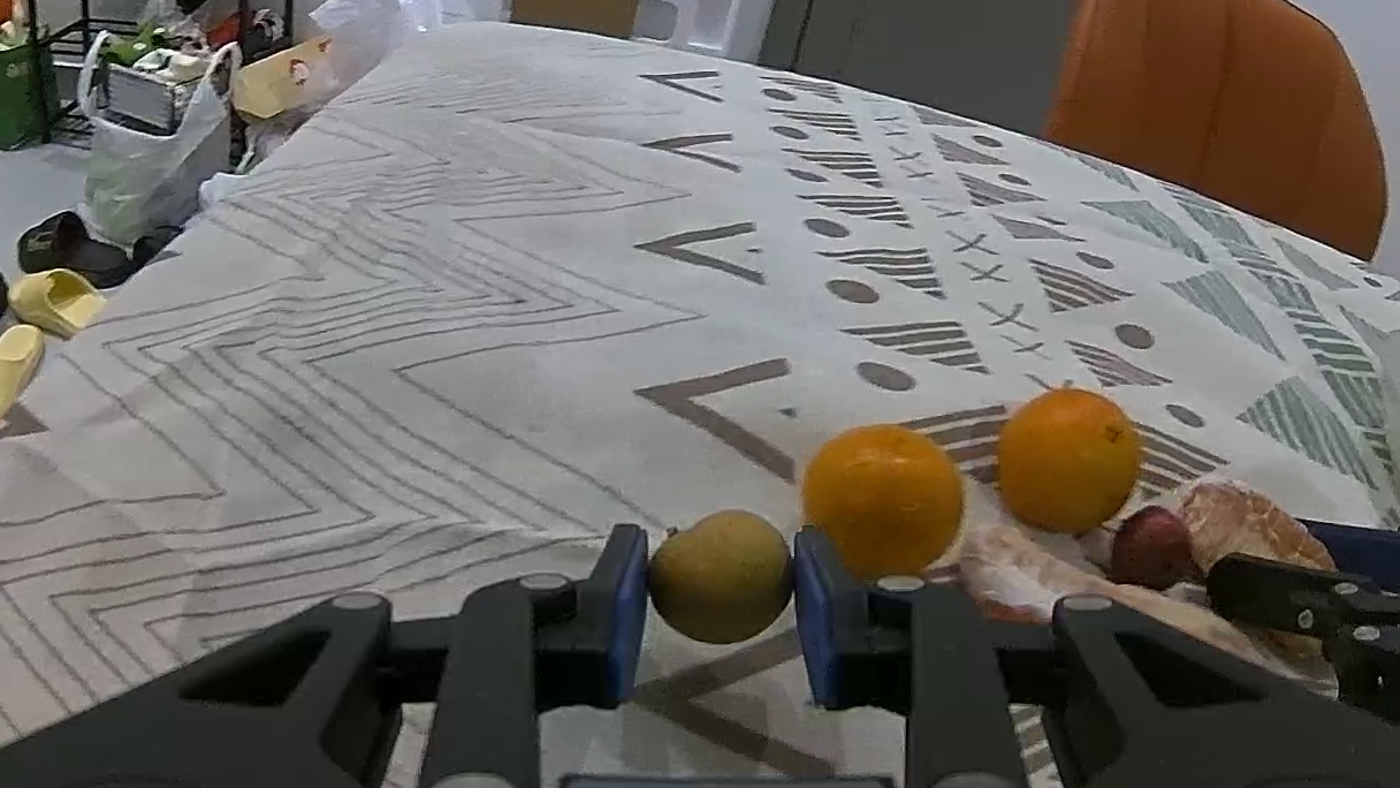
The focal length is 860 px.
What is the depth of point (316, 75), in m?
1.444
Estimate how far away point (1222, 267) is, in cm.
40.7
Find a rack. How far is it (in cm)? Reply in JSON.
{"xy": [66, 50], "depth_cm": 145.8}
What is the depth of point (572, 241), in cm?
28.2
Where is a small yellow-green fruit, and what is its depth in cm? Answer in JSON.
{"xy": [718, 574], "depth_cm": 13.3}
